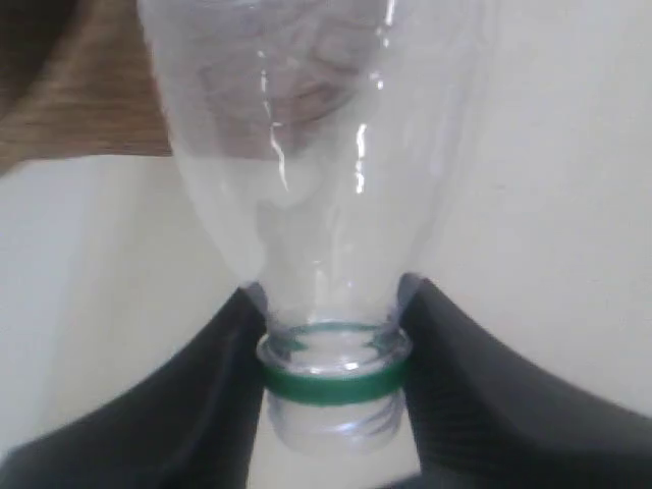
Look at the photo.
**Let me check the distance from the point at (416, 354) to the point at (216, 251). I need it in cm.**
Around 37cm, point to point.

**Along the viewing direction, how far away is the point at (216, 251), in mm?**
It's roughly 461mm from the lens.

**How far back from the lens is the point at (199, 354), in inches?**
Around 4in.

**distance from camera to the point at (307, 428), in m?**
Maybe 0.11m.

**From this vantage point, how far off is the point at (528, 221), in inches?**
It's roughly 13in from the lens.

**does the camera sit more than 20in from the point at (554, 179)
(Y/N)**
N

